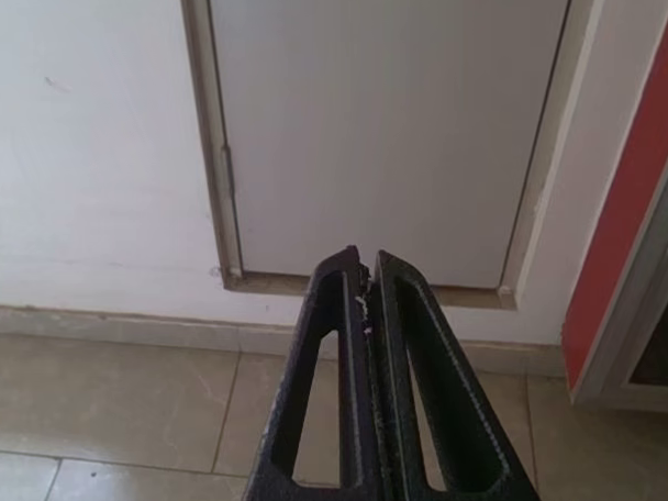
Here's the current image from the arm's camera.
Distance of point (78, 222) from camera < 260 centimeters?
yep

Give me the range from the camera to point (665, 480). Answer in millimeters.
1268 millimeters

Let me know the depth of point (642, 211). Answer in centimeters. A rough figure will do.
97 centimeters

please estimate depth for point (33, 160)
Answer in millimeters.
1200 millimeters

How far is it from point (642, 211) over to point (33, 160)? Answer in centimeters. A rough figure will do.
95 centimeters

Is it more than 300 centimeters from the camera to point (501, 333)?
nope

